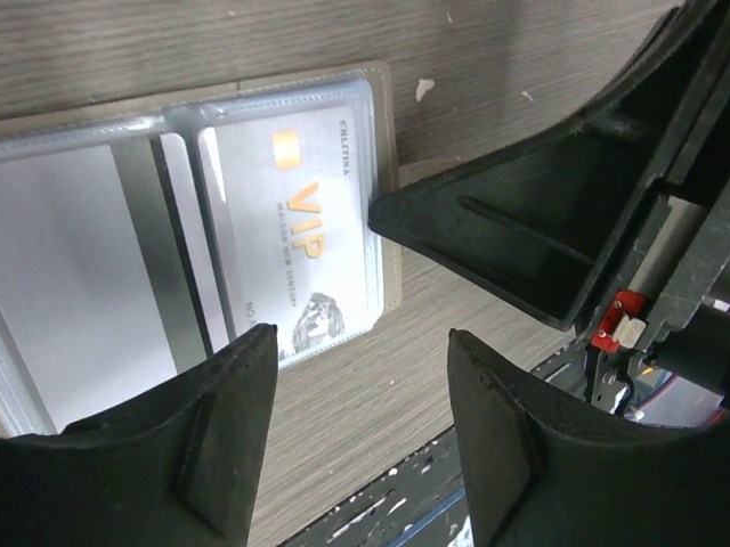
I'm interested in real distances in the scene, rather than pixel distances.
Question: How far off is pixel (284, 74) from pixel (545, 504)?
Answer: approximately 5.6 inches

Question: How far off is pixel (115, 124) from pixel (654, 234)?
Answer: approximately 5.9 inches

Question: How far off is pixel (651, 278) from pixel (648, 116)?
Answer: approximately 1.8 inches

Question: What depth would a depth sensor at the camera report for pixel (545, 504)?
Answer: approximately 2.6 inches

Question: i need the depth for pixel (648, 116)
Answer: approximately 5.3 inches

